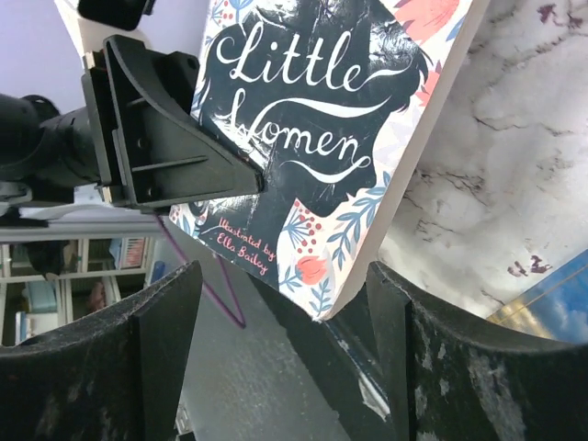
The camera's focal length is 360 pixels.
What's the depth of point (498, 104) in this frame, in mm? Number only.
211
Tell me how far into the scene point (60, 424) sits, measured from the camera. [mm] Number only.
64
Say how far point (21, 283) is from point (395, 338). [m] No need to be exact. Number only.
2.92
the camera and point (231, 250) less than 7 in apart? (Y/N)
N
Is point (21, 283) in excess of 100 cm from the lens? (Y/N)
Y
